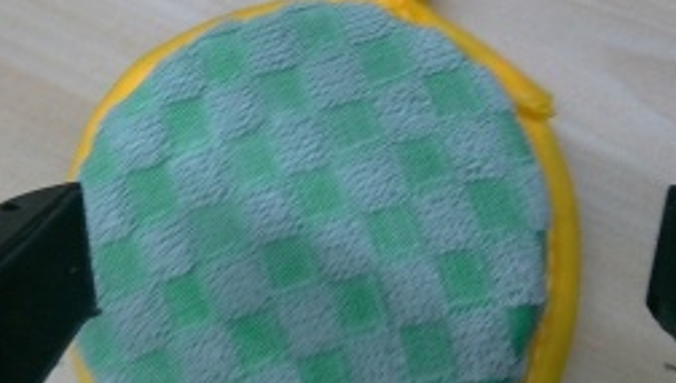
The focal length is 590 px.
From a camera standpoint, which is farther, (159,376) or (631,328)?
(631,328)

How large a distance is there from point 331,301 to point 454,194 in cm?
3.3

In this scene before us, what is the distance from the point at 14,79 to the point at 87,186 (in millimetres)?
61

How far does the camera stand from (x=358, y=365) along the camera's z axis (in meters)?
0.113

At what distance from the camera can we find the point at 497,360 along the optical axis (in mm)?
111

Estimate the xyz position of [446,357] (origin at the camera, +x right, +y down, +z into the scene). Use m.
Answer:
(0.020, 0.031, 0.112)

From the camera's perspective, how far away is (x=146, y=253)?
12.0 centimetres

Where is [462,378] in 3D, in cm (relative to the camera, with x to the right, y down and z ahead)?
(2.3, 3.5, 11.1)

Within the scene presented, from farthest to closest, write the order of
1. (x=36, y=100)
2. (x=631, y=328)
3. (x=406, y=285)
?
(x=36, y=100), (x=631, y=328), (x=406, y=285)

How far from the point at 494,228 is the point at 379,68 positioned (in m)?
0.042

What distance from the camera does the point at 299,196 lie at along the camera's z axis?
12.0 cm

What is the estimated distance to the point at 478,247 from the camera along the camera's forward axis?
4.52 inches

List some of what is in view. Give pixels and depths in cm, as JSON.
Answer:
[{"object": "round green-checked potholder", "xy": [320, 247], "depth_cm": 11.7}]

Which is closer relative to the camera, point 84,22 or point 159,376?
point 159,376

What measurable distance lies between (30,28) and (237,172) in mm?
91

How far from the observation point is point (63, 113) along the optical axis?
15.9 centimetres

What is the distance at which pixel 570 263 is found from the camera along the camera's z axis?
126 millimetres

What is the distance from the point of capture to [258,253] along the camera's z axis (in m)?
0.118
